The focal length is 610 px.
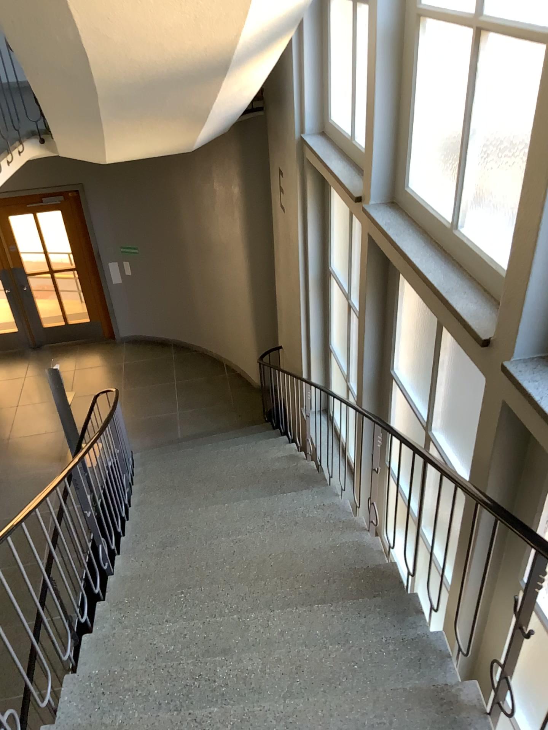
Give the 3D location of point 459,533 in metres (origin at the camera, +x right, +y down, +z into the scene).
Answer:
(0.70, 0.66, 2.27)

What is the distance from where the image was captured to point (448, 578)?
96.3 inches

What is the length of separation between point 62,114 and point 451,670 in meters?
3.92

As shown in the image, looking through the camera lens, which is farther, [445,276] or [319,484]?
[319,484]

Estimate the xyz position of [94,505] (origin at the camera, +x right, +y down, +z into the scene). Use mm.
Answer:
(-1019, 843, 3473)

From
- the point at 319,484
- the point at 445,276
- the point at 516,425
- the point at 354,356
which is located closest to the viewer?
the point at 516,425

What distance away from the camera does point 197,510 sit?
179 inches

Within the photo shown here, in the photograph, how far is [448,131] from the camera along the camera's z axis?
3.01 metres

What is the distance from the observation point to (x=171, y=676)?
2547mm

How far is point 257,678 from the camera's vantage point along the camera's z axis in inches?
97.4

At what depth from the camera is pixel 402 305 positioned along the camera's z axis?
391 cm

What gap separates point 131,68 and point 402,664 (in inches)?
124

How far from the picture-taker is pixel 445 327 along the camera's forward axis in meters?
2.63

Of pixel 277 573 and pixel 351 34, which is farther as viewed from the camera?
pixel 351 34

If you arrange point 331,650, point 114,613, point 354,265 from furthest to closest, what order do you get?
point 354,265
point 114,613
point 331,650

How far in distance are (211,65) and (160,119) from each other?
0.93 metres

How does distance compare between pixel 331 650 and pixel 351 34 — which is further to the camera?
pixel 351 34

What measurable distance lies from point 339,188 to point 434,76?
3.61 ft

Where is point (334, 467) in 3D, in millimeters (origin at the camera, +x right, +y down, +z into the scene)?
(479, 867, 4770)

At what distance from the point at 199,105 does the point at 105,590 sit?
3059 mm

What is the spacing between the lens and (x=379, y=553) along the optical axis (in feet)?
11.6

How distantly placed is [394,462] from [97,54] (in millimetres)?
2576

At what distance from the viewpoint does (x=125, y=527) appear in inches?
169
